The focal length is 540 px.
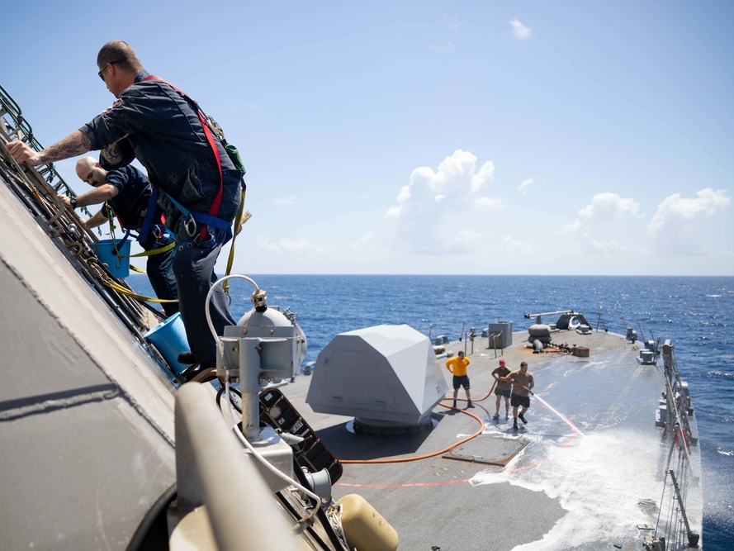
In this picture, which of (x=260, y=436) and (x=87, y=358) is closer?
(x=87, y=358)

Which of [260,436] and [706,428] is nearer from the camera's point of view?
[260,436]

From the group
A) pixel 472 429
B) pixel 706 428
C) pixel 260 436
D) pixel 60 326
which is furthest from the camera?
pixel 706 428

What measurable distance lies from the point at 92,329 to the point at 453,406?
14.8 meters

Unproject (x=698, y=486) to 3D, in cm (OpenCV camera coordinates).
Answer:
(684, 435, 1117)

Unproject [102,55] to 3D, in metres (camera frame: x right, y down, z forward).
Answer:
(-1.67, -1.39, 3.45)

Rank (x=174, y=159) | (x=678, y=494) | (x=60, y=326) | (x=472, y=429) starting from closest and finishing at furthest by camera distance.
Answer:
(x=60, y=326) → (x=174, y=159) → (x=678, y=494) → (x=472, y=429)

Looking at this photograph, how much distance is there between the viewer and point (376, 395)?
1254 cm

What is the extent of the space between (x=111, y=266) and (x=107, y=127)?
7.63 feet

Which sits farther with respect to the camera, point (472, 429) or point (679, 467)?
point (472, 429)

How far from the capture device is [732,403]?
32.3 metres

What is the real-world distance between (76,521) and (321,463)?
543 cm

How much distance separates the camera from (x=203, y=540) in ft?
4.50

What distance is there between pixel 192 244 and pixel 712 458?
74.9 feet

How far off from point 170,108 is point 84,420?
234 centimetres

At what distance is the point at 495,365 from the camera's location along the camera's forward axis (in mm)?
23133

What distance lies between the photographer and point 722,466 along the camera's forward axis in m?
18.8

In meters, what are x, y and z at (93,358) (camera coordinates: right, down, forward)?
(-0.74, 0.22, 1.47)

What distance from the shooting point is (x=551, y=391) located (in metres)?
18.2

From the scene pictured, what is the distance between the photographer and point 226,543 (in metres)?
0.75

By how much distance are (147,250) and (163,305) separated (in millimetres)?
607

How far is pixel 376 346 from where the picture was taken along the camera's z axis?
12.7 meters

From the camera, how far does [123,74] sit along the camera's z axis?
3.46 m
